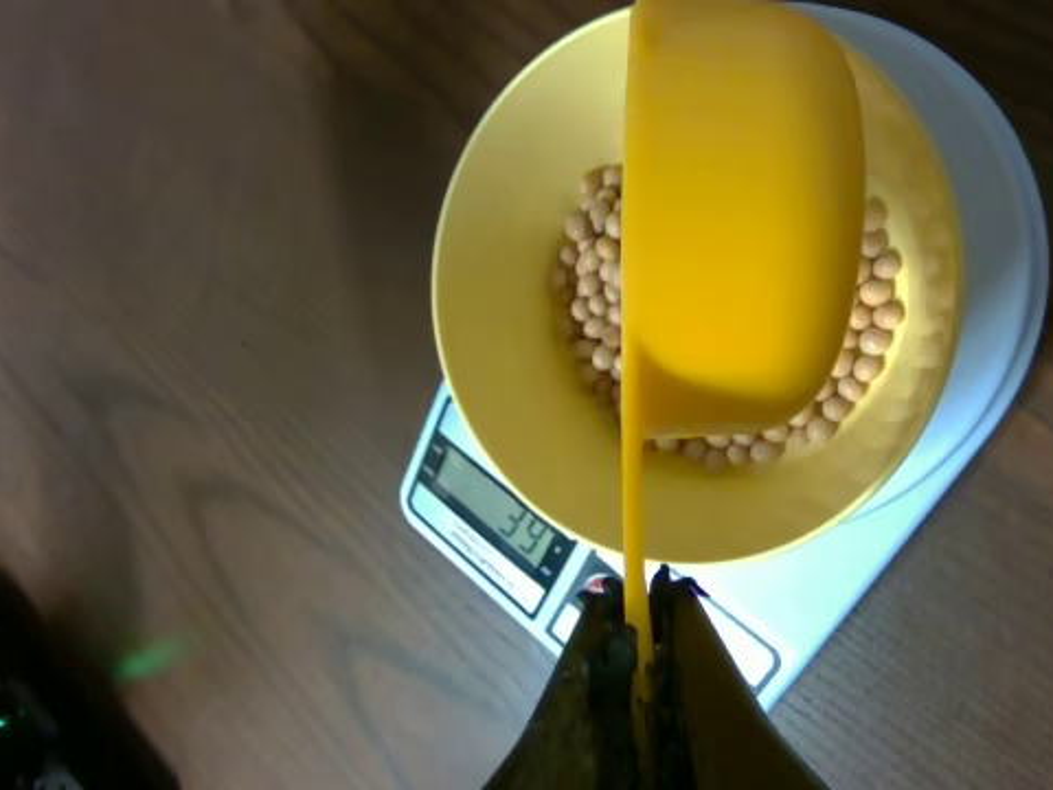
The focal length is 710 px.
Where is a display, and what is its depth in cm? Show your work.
Position in the image: (527, 536)
Edge pixels: (442, 464), (544, 550)
Size in the image = √((544 - 442)² + (550 - 464)²) = 133 px
Real size ≈ 5.0 cm
Distance = focal length × real size / size in the image = 710 × 5.0 / 133 = 26.7 cm
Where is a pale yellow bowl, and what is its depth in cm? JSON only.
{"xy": [738, 514], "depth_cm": 16.6}
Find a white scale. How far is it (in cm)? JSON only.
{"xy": [782, 602], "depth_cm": 20.8}
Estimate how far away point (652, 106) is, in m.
0.088
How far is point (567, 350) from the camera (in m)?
0.197
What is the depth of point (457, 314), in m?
0.178
